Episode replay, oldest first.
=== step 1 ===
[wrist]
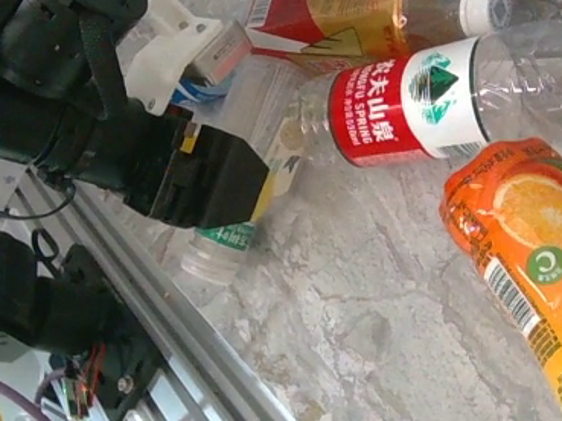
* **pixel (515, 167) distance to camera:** 0.263 meters
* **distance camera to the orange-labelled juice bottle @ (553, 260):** 0.241 meters
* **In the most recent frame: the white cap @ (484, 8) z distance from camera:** 0.318 meters
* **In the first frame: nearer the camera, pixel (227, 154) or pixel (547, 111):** Pixel (547, 111)
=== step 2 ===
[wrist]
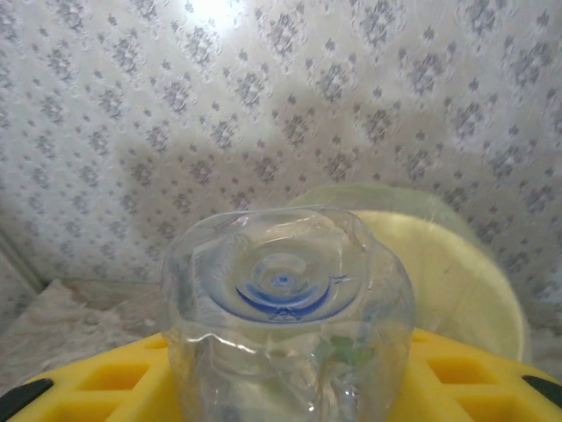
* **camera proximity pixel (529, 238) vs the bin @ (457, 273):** The bin @ (457, 273)
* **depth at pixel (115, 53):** 0.488 meters
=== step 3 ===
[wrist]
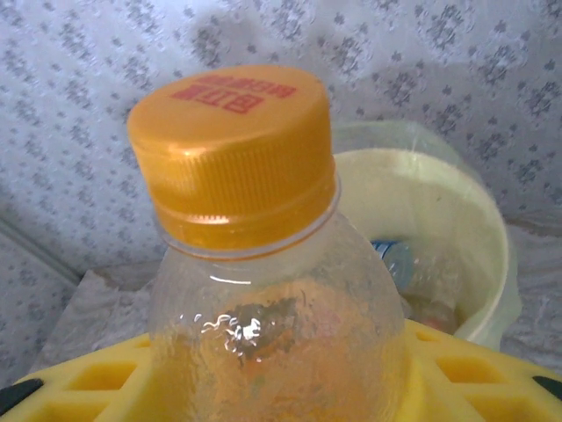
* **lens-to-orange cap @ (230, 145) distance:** 0.054 meters
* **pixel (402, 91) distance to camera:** 0.463 meters
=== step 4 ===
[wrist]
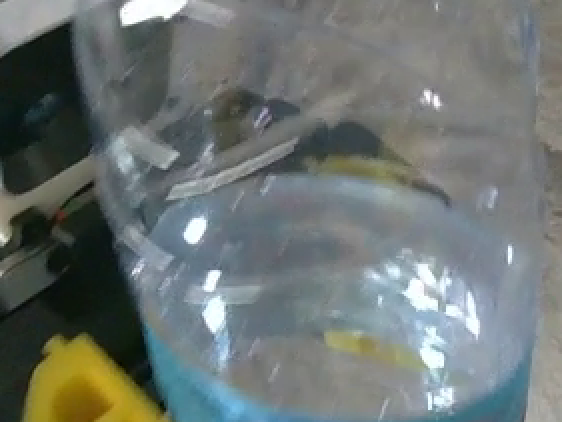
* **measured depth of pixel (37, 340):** 0.155 meters
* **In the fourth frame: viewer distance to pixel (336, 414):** 0.115 meters
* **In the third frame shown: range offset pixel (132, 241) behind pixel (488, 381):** 0.747 meters
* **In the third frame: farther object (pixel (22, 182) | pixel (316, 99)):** Pixel (22, 182)
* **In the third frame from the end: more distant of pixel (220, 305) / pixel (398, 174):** Pixel (398, 174)
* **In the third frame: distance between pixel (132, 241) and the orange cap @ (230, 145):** 0.839 meters
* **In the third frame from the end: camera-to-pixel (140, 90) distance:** 0.515 meters
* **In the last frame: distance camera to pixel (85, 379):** 0.148 meters
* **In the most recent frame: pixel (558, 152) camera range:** 0.504 meters
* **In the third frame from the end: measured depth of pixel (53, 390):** 0.060 meters
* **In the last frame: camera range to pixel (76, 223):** 0.174 meters
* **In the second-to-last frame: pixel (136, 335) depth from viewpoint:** 0.718 meters
